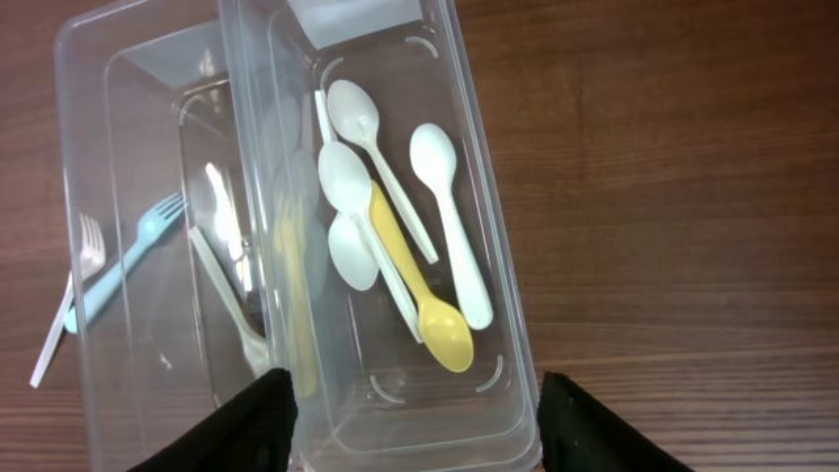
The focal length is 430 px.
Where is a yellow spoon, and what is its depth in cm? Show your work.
Pixel: (443, 329)
Endpoints: (372, 187), (464, 370)
Size in pixels = sqrt((464 - 372)^2 + (370 - 187)^2) = 205 px
True size: about 15.0 cm
Distance = focal length * true size / size in pixels = 430 * 15.0 / 205 = 31.5 cm
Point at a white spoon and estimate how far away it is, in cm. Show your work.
Pixel: (433, 150)
Endpoints: (426, 125), (473, 328)
Size in pixels = sqrt((473 - 426)^2 + (328 - 125)^2) = 208 px
True size: about 15.3 cm
Distance = focal length * true size / size in pixels = 430 * 15.3 / 208 = 31.6 cm
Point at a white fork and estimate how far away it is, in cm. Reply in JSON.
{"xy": [92, 260], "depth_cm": 37.8}
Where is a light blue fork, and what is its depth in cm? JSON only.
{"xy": [161, 216], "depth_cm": 37.0}
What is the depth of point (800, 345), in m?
0.275
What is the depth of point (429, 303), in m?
0.304
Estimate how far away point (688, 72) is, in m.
0.305
